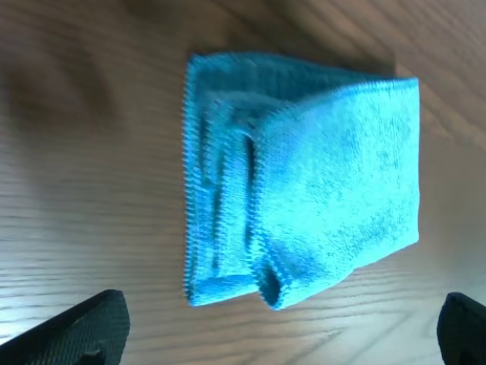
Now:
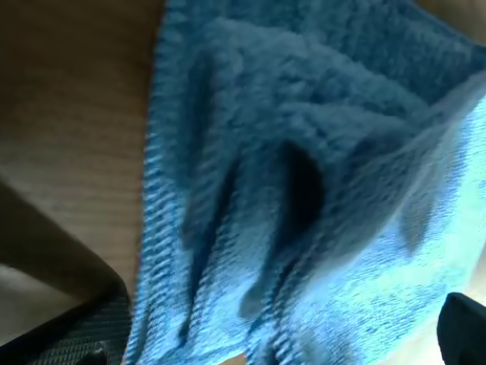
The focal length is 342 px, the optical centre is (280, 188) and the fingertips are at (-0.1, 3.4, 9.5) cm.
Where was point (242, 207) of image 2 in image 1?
[229, 168]
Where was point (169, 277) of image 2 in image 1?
[203, 222]
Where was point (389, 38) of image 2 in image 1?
[306, 85]
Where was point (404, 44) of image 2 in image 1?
[319, 86]
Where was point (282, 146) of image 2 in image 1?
[241, 137]
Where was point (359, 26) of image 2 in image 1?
[285, 83]
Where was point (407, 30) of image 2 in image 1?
[317, 79]
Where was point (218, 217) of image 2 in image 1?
[219, 176]
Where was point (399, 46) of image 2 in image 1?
[315, 88]
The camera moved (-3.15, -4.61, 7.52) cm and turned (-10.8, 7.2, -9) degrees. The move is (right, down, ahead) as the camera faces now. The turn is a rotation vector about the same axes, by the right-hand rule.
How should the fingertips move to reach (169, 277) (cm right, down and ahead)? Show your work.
Same point in image 1: (203, 222)
Lens distortion: small
Corrected for the turn = (203, 222) rotated by (10.8, -7.2, 9) degrees = (157, 141)
Parallax in y = 141 - 277 = -136 px
Pixels from centre = 141 - 188 = -47 px
Depth = (focal length × move down - pixels from centre × move ahead) / parallax = (342 × (-4.61) - (-47) × 7.52) / (-136) = (-1576.62 - (-353.44)) / (-136) = -1223.18 / (-136) = 9.0 cm
Right of the camera = (x - centre x) × depth / focal length = (169 - 280) × 9.0 / 342 = -2.9 cm
Down from the camera = (y - centre y) × depth / focal length = (277 - 188) × 9.0 / 342 = 2.3 cm
Offset = (right, down, depth) - fingertips = (-2.9, 2.3, 9.0) - (-0.1, 3.4, 9.5) = (-2.8, -1.1, -0.5) cm
Is that point where the fingertips would close? maybe
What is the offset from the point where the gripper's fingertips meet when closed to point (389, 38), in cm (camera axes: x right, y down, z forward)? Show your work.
Same point in image 1: (306, 85)
Lens distortion: small
Corrected for the turn = (306, 85) rotated by (10.8, -7.2, 9) degrees = (286, 13)
Parallax in x = 286 - 389 = -103 px
Pixels from centre = 286 - 280 = 6 px
Depth = (focal length × move right - pixels from centre × move ahead) / parallax = (342 × (-3.15) - 6 × 7.52) / (-103) = (-1077.3 - 45.12) / (-103) = -1122.42 / (-103) = 10.9 cm
Right of the camera = (x - centre x) × depth / focal length = (389 - 280) × 10.9 / 342 = 3.5 cm
Down from the camera = (y - centre y) × depth / focal length = (38 - 188) × 10.9 / 342 = -4.8 cm
Offset = (right, down, depth) - fingertips = (3.5, -4.8, 10.9) - (-0.1, 3.4, 9.5) = (3.6, -8.2, 1.4) cm
Is that point where the fingertips would close? no
